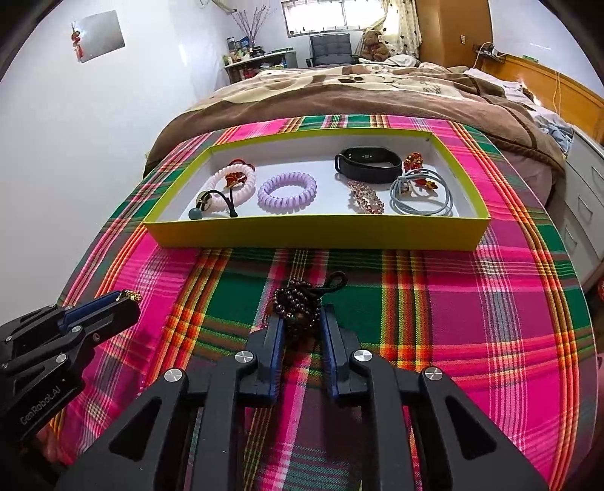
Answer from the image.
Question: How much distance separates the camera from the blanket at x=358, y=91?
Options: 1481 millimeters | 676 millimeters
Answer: 676 millimeters

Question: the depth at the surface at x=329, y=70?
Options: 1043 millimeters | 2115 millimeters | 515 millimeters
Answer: 1043 millimeters

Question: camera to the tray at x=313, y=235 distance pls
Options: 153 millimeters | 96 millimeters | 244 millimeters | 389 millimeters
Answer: 153 millimeters

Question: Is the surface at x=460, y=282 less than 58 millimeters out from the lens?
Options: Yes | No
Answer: No

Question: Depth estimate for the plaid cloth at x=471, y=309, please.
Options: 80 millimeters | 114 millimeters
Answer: 114 millimeters

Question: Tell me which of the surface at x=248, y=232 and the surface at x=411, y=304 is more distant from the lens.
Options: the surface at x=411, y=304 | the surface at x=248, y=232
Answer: the surface at x=248, y=232

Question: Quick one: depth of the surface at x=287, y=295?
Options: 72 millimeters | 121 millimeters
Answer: 121 millimeters

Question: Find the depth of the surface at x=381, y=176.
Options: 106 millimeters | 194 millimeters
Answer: 194 millimeters

